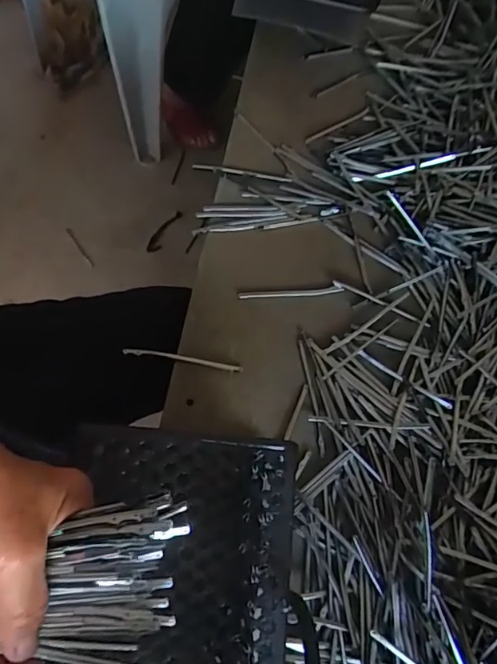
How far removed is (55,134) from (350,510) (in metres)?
1.19

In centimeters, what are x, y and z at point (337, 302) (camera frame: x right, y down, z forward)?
(8.5, -2.8, 47.2)

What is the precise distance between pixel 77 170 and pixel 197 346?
0.90 metres

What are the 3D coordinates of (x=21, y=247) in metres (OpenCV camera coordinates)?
(-0.475, -0.176, 1.032)

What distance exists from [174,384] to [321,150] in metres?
0.29

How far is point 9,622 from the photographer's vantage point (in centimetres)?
22.2

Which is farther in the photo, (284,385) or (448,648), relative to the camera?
(284,385)

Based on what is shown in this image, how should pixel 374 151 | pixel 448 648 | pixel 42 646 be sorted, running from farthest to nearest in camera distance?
pixel 374 151 > pixel 448 648 > pixel 42 646

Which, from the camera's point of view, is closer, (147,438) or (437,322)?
(147,438)

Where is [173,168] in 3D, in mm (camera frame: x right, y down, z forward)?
(-174, -380, 1150)

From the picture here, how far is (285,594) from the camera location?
29.9 cm

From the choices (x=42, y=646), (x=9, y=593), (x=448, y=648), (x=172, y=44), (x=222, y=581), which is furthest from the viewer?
(x=172, y=44)

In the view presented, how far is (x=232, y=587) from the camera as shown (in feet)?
0.96

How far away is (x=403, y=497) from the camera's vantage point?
0.40 meters

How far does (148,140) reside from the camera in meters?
1.11

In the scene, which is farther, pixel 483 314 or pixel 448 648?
pixel 483 314

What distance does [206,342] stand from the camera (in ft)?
1.46

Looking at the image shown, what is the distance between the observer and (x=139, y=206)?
1101mm

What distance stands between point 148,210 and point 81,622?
953 mm

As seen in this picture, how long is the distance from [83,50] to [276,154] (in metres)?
0.94

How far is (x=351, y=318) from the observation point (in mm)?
466

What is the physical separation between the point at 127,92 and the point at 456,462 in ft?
3.09

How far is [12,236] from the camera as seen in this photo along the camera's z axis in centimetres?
104.4
